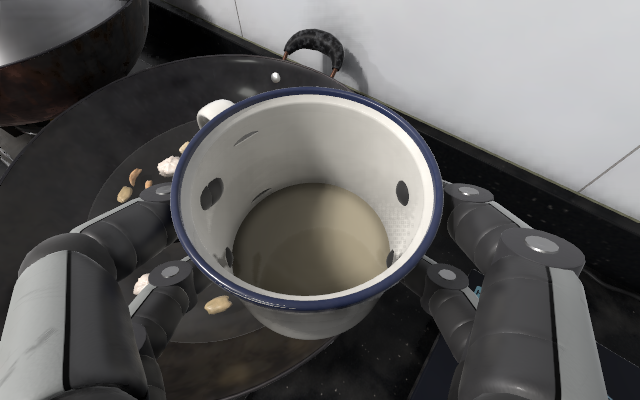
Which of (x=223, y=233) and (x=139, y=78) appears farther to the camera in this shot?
(x=139, y=78)

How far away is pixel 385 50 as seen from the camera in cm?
40.3

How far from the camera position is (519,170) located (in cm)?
39.8

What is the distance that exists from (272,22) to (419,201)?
492 millimetres

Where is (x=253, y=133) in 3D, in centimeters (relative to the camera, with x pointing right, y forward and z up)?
(-2.8, 12.7, 2.8)

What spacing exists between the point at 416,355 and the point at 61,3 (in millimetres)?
657

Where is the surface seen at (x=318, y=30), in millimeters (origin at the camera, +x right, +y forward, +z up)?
(-2, 407, 230)

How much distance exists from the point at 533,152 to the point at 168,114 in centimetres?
49.3

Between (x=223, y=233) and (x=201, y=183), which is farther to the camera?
(x=223, y=233)

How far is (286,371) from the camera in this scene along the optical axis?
218mm

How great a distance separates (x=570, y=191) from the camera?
1.249 feet

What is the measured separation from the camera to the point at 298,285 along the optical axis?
0.141m

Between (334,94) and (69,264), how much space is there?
0.330 feet

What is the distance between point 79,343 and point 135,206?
0.165ft

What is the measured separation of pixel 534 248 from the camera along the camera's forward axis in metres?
0.072

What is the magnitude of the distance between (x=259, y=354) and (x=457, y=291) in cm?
20.4

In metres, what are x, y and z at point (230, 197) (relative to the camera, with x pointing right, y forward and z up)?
(-0.041, 0.138, 0.001)

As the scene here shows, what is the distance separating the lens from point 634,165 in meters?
0.321

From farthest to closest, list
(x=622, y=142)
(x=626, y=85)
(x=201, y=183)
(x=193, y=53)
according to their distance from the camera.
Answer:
(x=193, y=53) → (x=622, y=142) → (x=626, y=85) → (x=201, y=183)

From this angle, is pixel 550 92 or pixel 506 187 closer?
pixel 550 92

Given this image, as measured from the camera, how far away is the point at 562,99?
1.046 ft

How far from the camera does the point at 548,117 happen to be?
339 mm

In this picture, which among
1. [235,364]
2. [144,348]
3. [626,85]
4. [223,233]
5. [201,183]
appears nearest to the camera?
[144,348]
